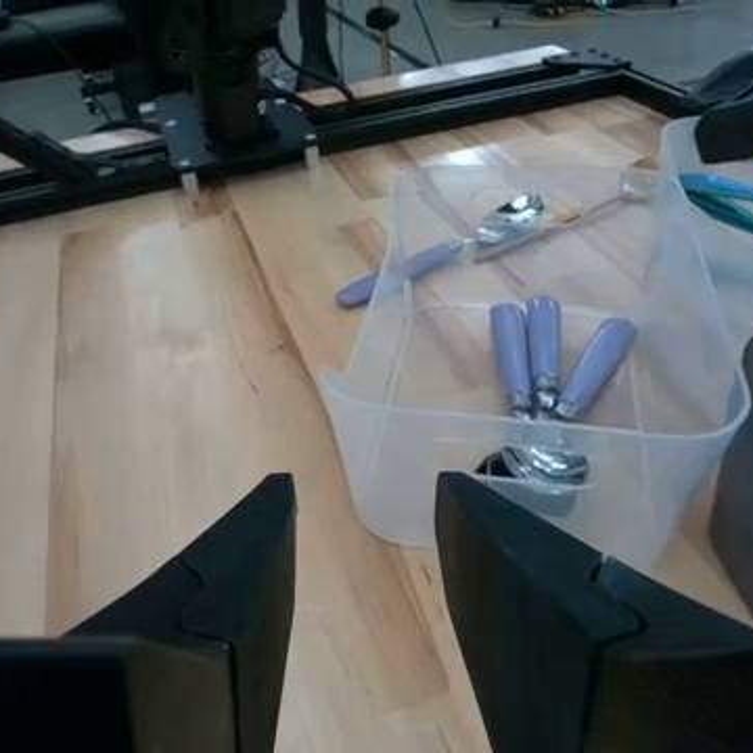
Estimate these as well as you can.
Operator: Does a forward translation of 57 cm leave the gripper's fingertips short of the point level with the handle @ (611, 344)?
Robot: No.
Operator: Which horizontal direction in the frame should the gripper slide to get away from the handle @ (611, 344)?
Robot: left
